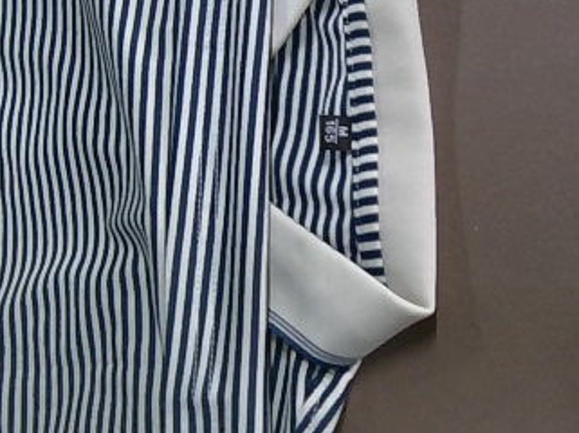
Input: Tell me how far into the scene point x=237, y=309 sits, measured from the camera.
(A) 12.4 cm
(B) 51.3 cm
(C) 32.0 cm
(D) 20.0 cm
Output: (C) 32.0 cm
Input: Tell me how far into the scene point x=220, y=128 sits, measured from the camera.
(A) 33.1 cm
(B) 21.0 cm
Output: (A) 33.1 cm
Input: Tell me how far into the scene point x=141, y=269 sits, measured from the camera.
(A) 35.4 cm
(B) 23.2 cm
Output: (A) 35.4 cm
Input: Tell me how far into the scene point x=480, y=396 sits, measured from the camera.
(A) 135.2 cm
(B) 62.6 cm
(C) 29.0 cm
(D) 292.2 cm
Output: (C) 29.0 cm
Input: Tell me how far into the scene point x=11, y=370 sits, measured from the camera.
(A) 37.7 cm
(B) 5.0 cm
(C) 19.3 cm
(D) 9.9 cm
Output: (A) 37.7 cm
